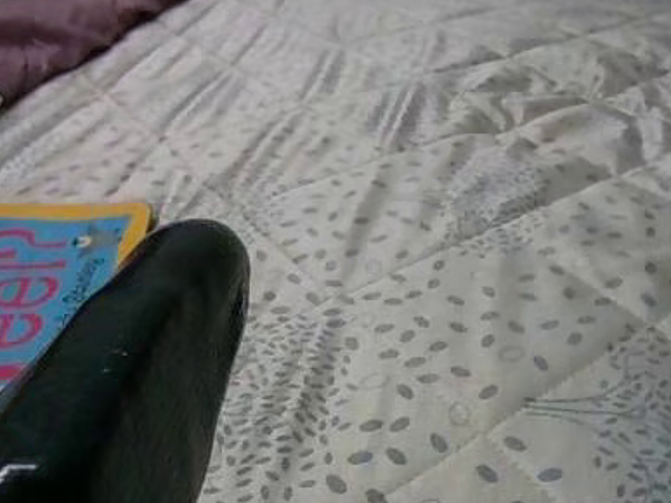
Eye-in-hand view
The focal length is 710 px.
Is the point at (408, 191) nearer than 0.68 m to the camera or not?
Yes.
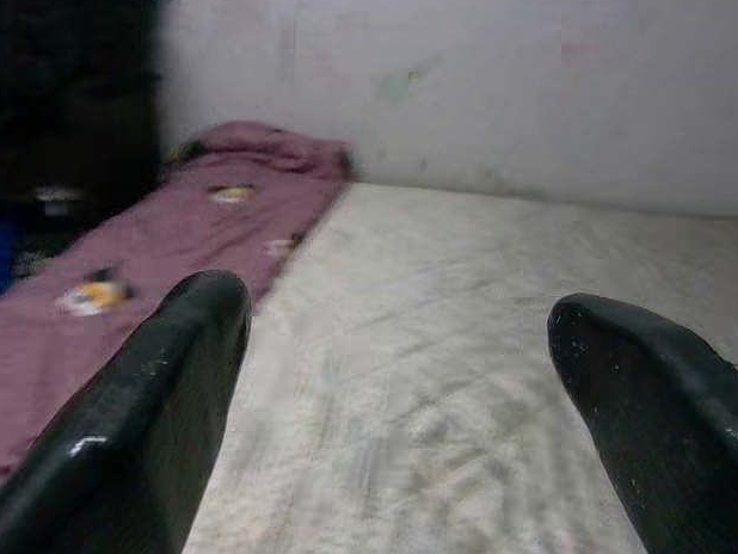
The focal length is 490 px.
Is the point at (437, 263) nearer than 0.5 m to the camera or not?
No.
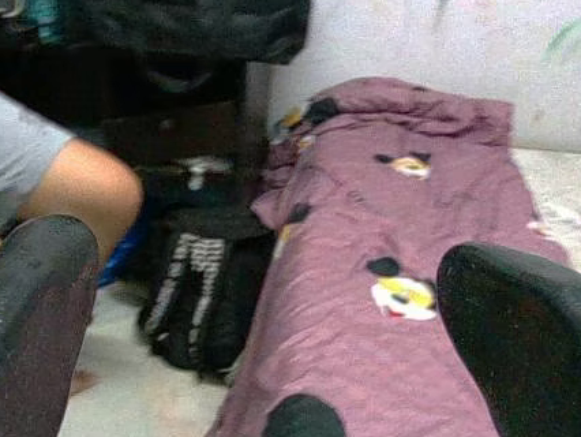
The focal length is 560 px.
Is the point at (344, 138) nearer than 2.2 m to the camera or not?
Yes.
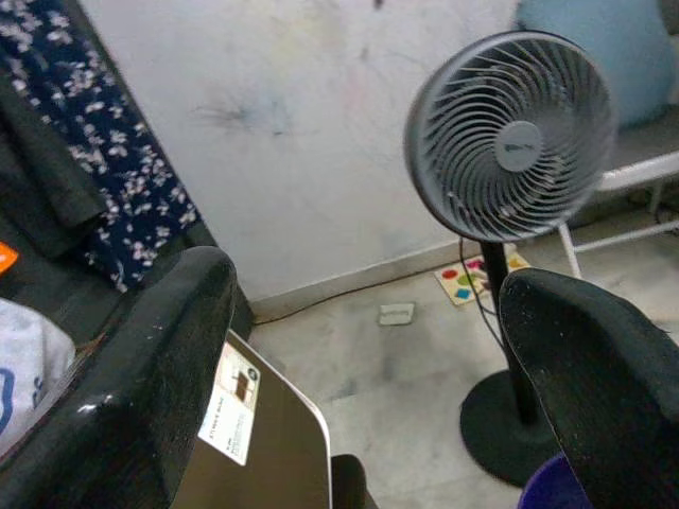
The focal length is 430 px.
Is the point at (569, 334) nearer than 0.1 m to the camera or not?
Yes.
